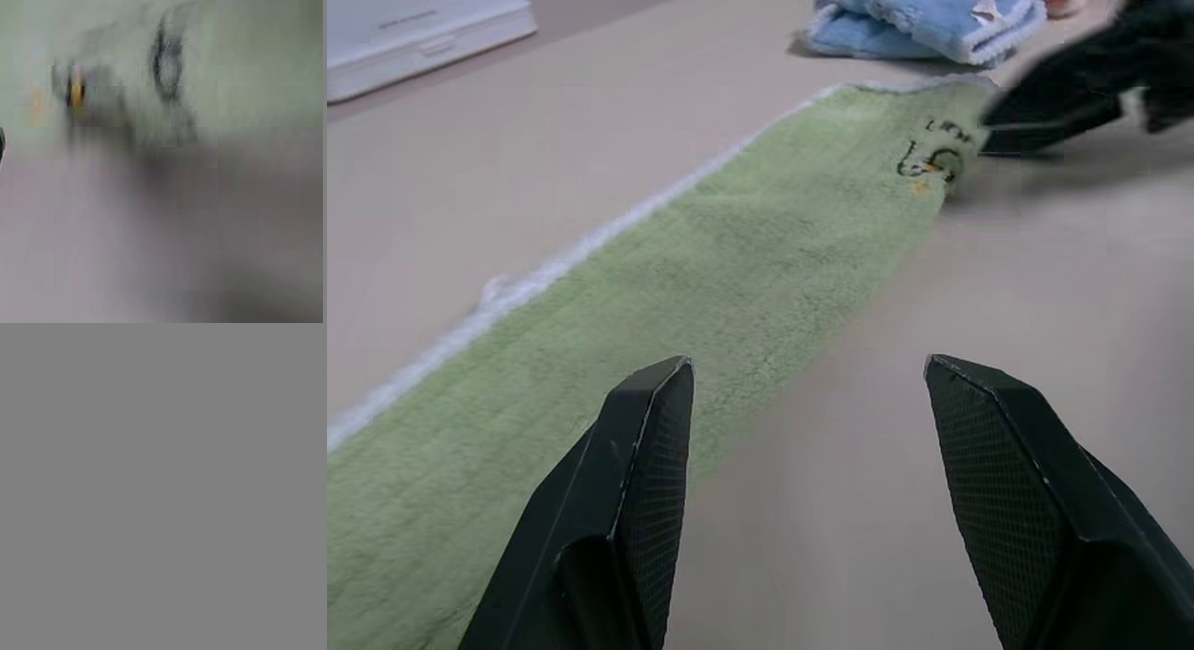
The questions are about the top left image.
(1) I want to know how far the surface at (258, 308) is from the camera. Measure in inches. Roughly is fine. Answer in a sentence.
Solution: The surface at (258, 308) appears at a camera distance of 4 inches.
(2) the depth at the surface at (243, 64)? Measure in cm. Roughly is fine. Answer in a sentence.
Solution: The z-distance from the camera to the surface at (243, 64) is 11 centimeters.
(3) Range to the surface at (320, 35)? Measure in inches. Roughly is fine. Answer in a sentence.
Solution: In camera coordinates, the surface at (320, 35) has a depth of 4 inches.
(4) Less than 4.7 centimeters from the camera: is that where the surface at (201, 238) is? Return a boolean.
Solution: false
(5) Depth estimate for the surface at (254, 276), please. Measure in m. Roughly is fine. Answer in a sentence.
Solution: Seen from the camera, the surface at (254, 276) lies at a depth of 0.10 meters.
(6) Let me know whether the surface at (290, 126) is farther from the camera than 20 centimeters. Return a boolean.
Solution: false
